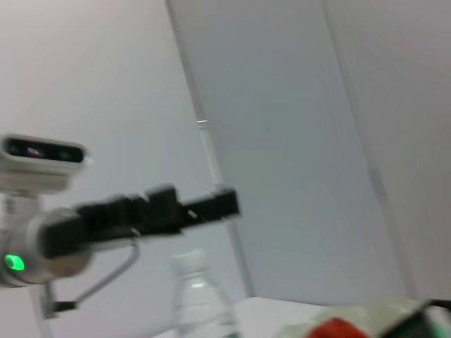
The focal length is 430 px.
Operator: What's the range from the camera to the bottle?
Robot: Approx. 40.0 cm.
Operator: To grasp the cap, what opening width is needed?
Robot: Approx. 1.9 cm.
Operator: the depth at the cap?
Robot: Approx. 40.7 cm.
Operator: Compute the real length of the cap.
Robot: Approx. 3.2 cm.
